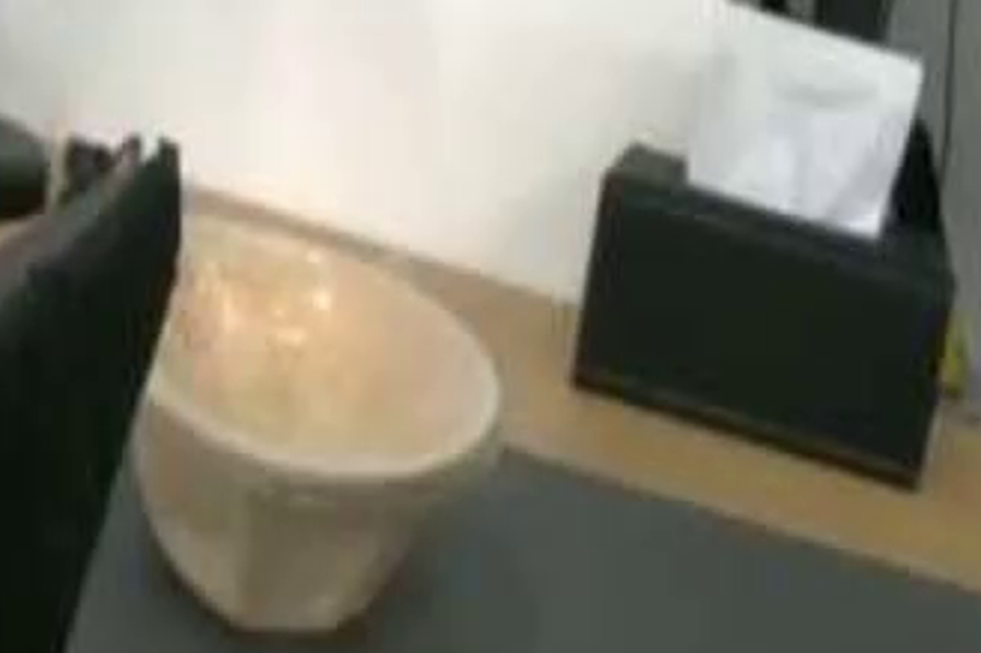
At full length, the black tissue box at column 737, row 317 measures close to 7 inches.
